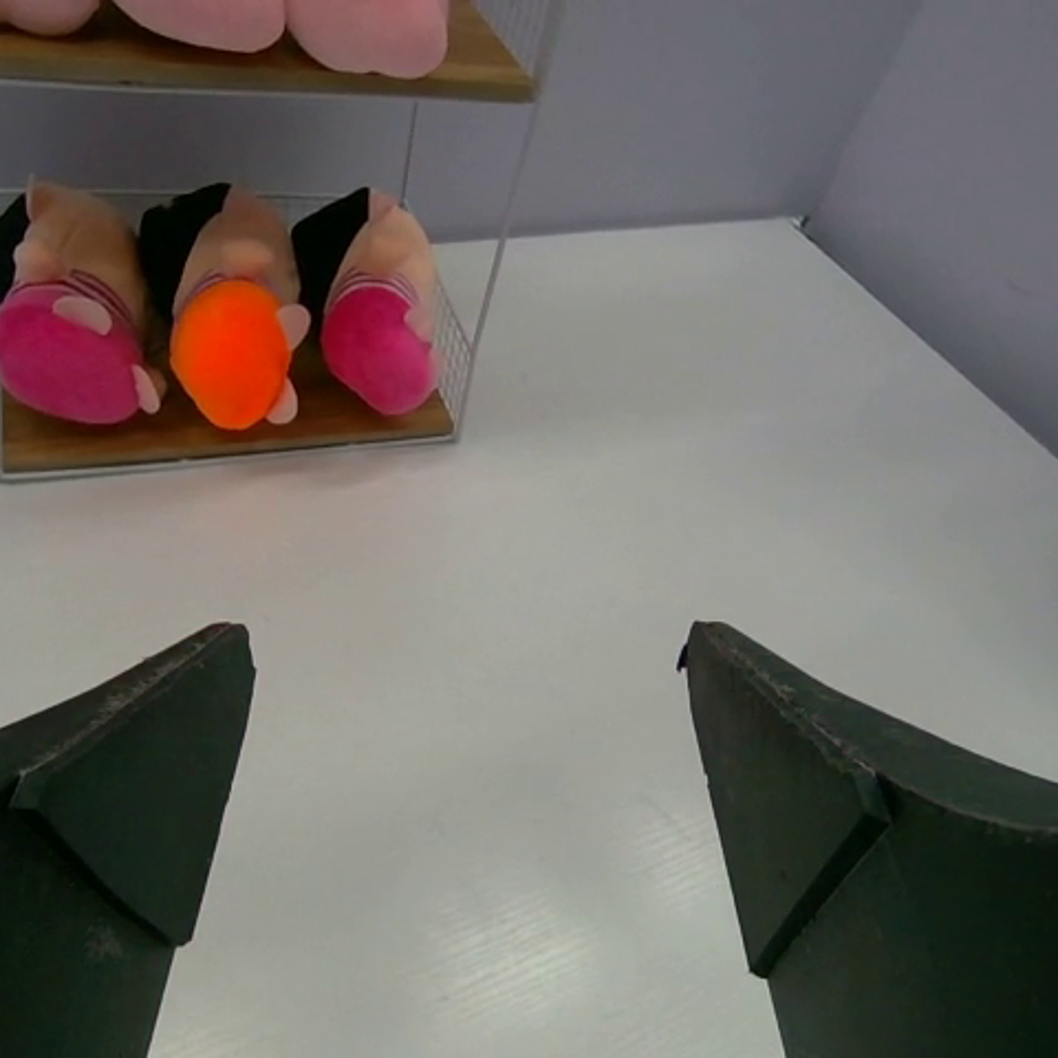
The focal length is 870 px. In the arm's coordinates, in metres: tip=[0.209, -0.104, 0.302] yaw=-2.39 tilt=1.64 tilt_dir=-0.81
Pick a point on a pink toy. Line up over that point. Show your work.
Pink toy: at (395, 38)
Where the gripper would land: (350, 1049)
Gap right in the image: about -0.037 m, ignoring height (the point only appears right of the landing spot because of the viewpoint)
Gap up in the image: about 0.337 m
Image right, in the arm's axes = (cos(yaw), sin(yaw)) = (cos(-2.39), sin(-2.39)) = (-0.731, -0.683)
Image up, in the arm's axes = (-sin(yaw), cos(yaw)) = (0.683, -0.731)
Move = gap right * image right + gap up * image up = -0.037 * (-0.731, -0.683) + 0.337 * (0.683, -0.731) = (0.257, -0.221) m
Goal = tip + move = (0.209, -0.104) + (0.257, -0.221) = (0.466, -0.325) m
Distance to move = sqrt(0.257^2 + (-0.221)^2) = 0.339 m
Lined up before the move (within 0.02 m)? 0.339 >= 0.02, so no
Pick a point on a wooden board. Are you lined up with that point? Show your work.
Wooden board: at (111, 54)
Where the gripper would land: (350, 1049)
Gap right in the image: about -0.157 m
Gap up in the image: about 0.322 m
Image right, in the arm's axes = (cos(yaw), sin(yaw)) = (cos(-2.39), sin(-2.39)) = (-0.731, -0.683)
Image up, in the arm's axes = (-sin(yaw), cos(yaw)) = (0.683, -0.731)
Move = gap right * image right + gap up * image up = -0.157 * (-0.731, -0.683) + 0.322 * (0.683, -0.731) = (0.335, -0.128) m
Goal = tip + move = (0.209, -0.104) + (0.335, -0.128) = (0.544, -0.232) m
Distance to move = sqrt(0.335^2 + (-0.128)^2) = 0.359 m
Lined up (within 0.02 m)? 0.359 >= 0.02, so no
